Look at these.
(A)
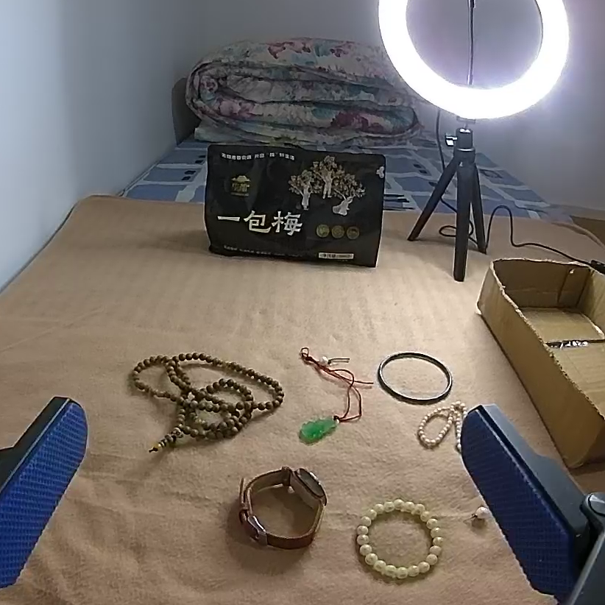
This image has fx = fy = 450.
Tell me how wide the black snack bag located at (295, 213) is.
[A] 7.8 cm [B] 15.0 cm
[B]
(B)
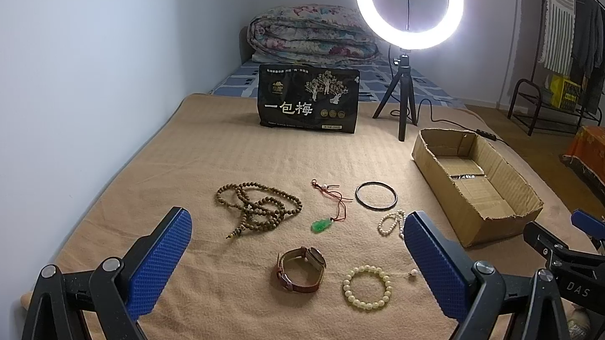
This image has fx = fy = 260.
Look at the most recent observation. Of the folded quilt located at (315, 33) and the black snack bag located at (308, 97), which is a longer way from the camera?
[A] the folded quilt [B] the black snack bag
[A]
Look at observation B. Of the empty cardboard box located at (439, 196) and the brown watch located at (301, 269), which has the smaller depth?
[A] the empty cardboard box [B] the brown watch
[B]
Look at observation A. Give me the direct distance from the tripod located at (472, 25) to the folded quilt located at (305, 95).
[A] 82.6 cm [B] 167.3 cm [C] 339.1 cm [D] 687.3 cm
[A]
